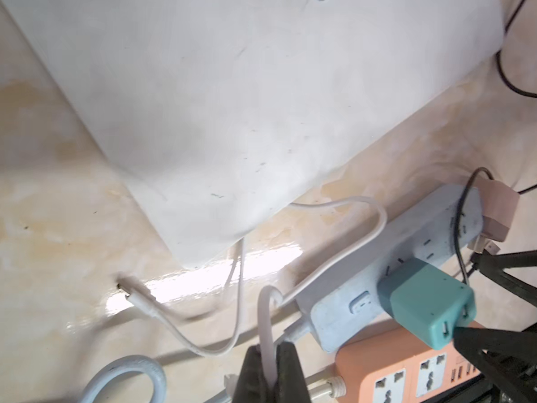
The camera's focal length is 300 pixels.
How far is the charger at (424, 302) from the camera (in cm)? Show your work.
True size ≈ 4.3 cm
Edge pixels: (405, 328), (446, 274)
Apparent size = √((446 - 405)² + (328 - 274)²) = 68 px
Distance = focal length × true size / apparent size = 300 × 4.3 / 68 = 19.0 cm
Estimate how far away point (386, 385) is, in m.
0.239
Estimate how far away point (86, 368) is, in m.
0.173
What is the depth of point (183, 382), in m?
0.200
